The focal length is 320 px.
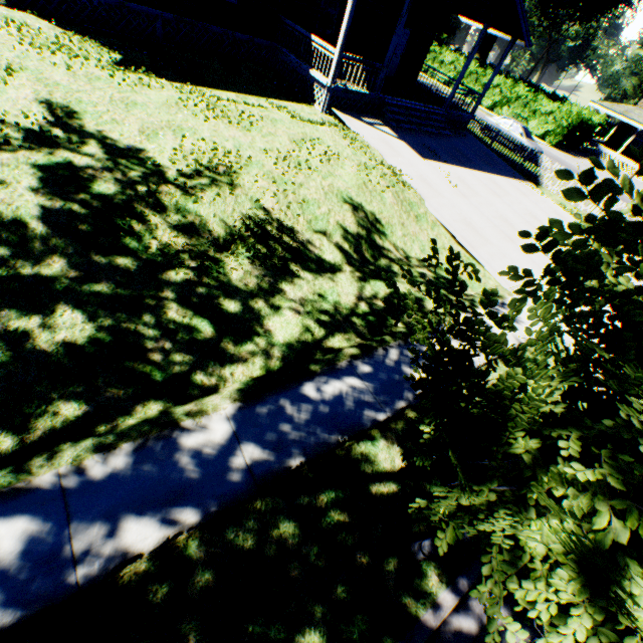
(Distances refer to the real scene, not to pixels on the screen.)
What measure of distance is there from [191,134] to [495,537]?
964 centimetres

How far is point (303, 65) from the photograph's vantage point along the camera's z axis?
13438 mm

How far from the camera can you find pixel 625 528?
1267mm

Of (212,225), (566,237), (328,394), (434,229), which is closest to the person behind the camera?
(566,237)

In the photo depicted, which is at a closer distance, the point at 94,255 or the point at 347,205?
the point at 94,255

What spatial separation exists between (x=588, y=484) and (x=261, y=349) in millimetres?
4454

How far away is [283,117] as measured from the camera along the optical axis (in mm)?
10805

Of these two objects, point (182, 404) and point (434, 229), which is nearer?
point (182, 404)

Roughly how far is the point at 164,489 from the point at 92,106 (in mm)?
8654

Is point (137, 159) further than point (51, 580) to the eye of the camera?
Yes

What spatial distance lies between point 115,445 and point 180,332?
6.11 ft

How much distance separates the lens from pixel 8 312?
171 inches

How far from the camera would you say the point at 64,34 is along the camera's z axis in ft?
31.9

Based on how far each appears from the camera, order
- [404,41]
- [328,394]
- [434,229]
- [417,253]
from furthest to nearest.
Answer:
1. [404,41]
2. [434,229]
3. [417,253]
4. [328,394]

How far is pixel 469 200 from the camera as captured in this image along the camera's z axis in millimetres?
12312

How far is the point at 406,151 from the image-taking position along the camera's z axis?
43.2 ft

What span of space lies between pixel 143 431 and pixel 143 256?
10.5 ft

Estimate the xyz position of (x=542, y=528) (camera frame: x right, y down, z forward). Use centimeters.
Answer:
(115, 108, 168)

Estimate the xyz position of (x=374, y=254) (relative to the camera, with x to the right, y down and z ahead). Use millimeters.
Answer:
(1343, -1701, 8188)

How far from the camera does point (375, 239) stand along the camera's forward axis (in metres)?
8.39

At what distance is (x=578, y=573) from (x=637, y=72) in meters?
120

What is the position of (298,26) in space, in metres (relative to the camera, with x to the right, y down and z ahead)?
(-0.95, -12.37, 13.49)

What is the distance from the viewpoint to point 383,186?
970cm
